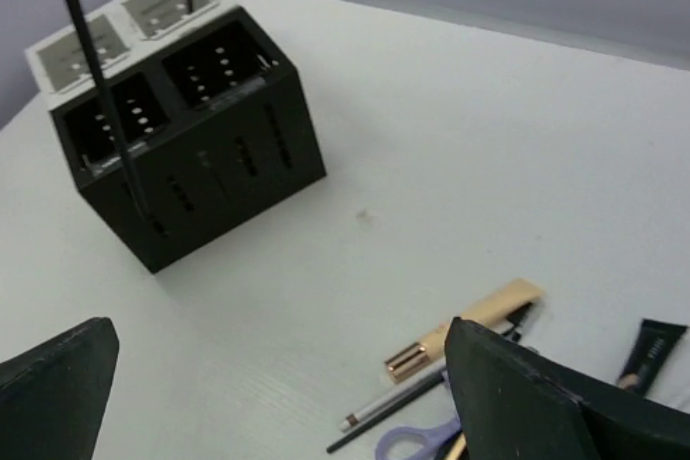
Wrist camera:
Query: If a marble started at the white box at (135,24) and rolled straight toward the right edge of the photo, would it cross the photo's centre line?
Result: yes
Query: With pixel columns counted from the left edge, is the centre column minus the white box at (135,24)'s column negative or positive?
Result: positive
